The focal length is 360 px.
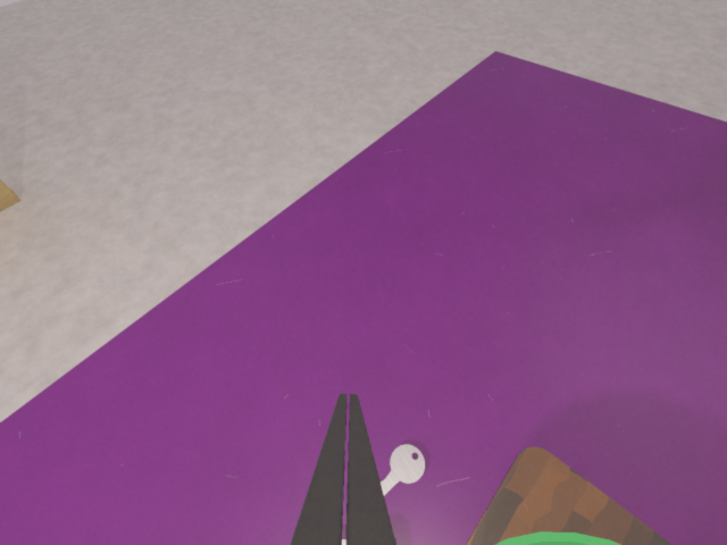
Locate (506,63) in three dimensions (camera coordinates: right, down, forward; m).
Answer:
(0.188, -0.276, 0.478)

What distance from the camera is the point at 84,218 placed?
1426 mm

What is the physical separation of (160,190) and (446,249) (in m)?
1.540

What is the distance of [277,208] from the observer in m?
1.414

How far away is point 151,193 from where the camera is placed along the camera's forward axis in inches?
58.80

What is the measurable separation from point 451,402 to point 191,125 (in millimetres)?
1946

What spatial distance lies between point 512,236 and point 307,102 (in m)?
1.789

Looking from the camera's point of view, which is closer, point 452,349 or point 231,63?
point 452,349

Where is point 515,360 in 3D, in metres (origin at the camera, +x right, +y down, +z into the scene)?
(0.103, 0.060, 0.247)

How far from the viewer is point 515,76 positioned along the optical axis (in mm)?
457

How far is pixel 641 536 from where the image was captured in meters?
0.189

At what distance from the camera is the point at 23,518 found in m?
0.206

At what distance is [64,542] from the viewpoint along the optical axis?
0.652 ft

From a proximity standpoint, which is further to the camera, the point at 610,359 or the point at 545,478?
the point at 610,359

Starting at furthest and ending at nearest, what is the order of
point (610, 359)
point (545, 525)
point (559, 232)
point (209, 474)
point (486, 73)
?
point (486, 73)
point (559, 232)
point (610, 359)
point (209, 474)
point (545, 525)

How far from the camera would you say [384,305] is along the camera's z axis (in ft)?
0.904

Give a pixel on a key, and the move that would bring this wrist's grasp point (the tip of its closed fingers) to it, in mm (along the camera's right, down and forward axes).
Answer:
[403,467], offset (28, 74, 103)

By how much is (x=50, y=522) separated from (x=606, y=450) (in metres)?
0.321
